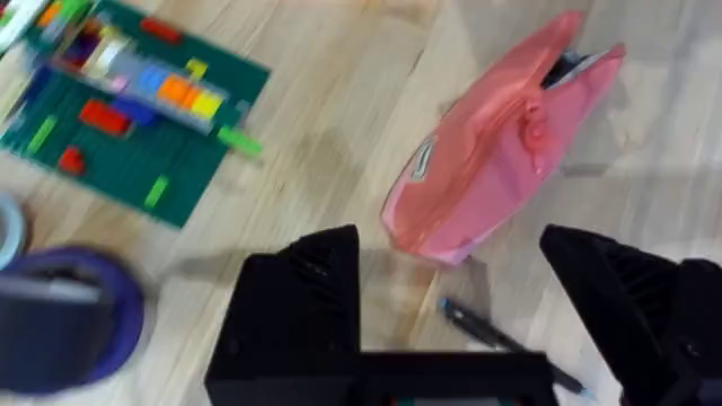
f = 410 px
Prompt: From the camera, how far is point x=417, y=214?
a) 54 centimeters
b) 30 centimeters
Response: b) 30 centimeters

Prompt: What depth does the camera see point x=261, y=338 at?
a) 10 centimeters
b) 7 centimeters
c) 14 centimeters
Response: a) 10 centimeters

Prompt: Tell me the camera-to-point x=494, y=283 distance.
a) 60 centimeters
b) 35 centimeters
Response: b) 35 centimeters

